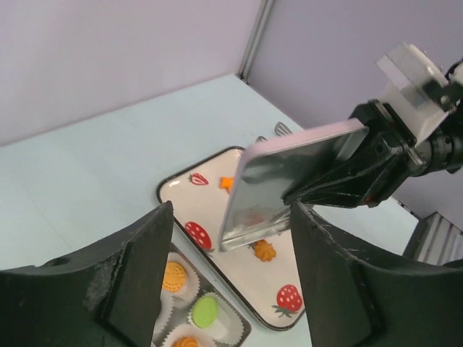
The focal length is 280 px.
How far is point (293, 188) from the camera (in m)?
0.28
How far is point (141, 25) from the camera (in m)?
0.58
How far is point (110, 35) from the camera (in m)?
0.54
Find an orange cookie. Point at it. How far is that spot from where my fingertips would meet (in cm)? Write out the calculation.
Where the fingertips would meet: at (230, 209), depth ≈ 14.9 cm
Orange cookie: at (174, 282), depth ≈ 45.0 cm
Ahead = object depth − fingertip depth = 45.0 − 14.9 = 30.1 cm
Right of the fingertips ≈ -9.3 cm
Down from the fingertips ≈ 15.3 cm
Straight-line distance = √(ahead² + right² + down²) = √(30.1² + (-9.3)² + 15.3²) = 35.0 cm
